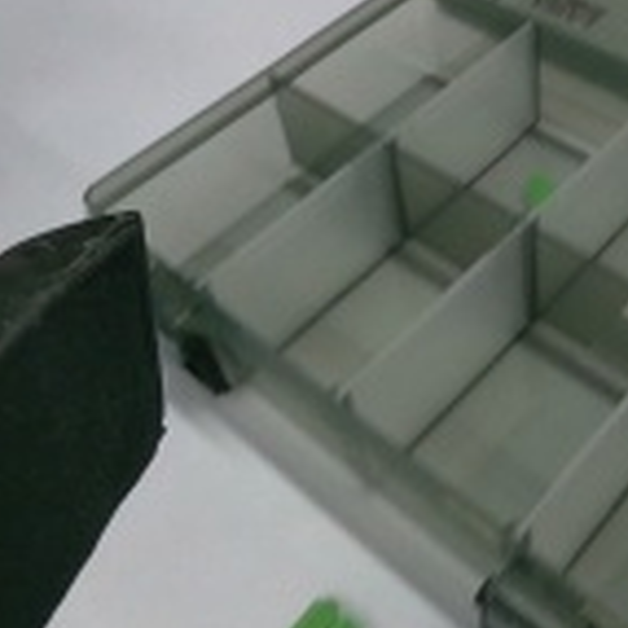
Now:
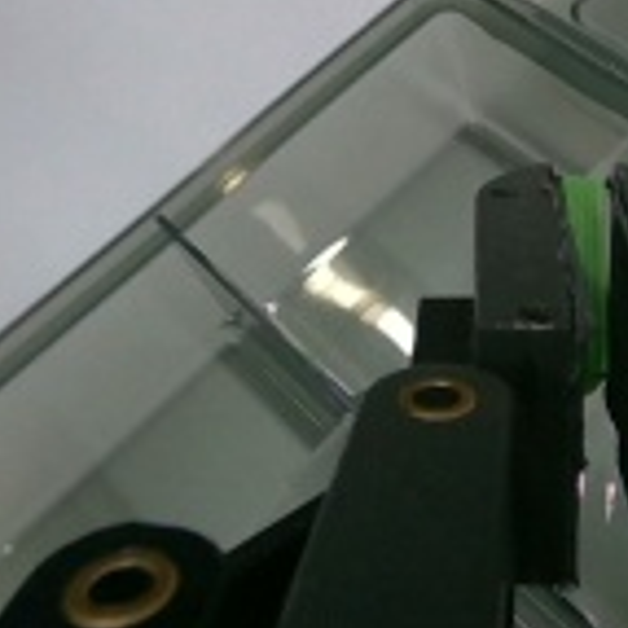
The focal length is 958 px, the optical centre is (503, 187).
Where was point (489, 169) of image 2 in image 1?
[439, 93]
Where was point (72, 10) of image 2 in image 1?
[173, 22]
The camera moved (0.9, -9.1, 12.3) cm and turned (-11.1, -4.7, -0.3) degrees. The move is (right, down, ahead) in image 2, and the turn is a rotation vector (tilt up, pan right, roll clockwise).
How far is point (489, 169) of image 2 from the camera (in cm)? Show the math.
Match in image 1: (439, 93)
Lens distortion: small
Without the rotation = (439, 93) rotated by (11.1, 4.7, 0.3) degrees = (518, -100)
Parallax in y = -100 - 169 = -269 px
Pixels from centre = -100 - 187 = -287 px
Depth = (focal length · move down - pixels from centre · move ahead) / parallax = (958 · (-9.1) - (-287) · 12.3) / (-269) = (-8717.8 - (-3530.1)) / (-269) = -5187.7 / (-269) = 19.3 cm
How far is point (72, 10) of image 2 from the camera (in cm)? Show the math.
Match in image 1: (173, 22)
Lens distortion: small
Without the rotation = (173, 22) rotated by (11.1, 4.7, 0.3) degrees = (245, -173)
Parallax in y = -173 - 10 = -183 px
Pixels from centre = -173 - 187 = -360 px
Depth = (focal length · move down - pixels from centre · move ahead) / parallax = (958 · (-9.1) - (-360) · 12.3) / (-183) = (-8717.8 - (-4428)) / (-183) = -4289.8 / (-183) = 23.4 cm
